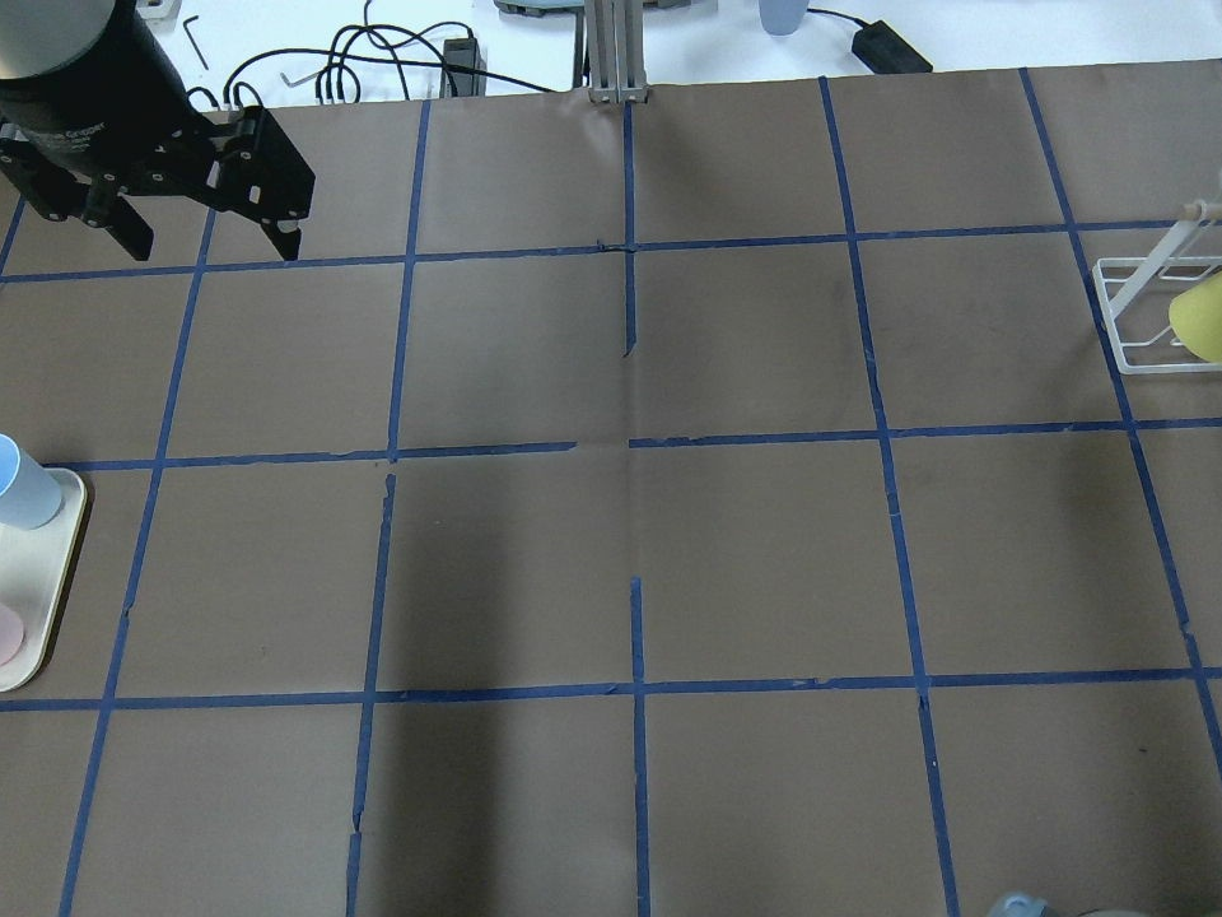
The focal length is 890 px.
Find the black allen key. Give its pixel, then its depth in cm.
(186, 22), 129.1 cm
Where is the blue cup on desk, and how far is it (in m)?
(778, 17), 1.184 m
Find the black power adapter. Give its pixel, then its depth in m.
(875, 43), 1.172 m
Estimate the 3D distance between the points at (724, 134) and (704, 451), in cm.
41.0
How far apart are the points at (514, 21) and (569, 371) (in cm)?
61.3
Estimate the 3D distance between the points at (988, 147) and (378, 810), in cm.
93.6
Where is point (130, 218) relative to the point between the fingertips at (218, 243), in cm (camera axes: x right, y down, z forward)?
-4.4, -1.1, -1.7
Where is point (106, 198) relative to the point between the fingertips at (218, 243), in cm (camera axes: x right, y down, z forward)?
-2.8, -0.7, -6.9
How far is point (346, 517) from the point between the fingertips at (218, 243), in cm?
38.2
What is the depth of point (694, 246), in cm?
98.1
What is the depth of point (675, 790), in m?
0.747
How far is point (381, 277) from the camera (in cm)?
98.6
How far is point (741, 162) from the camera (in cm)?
102.7
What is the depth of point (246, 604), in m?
0.835
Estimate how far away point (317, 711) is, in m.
0.796
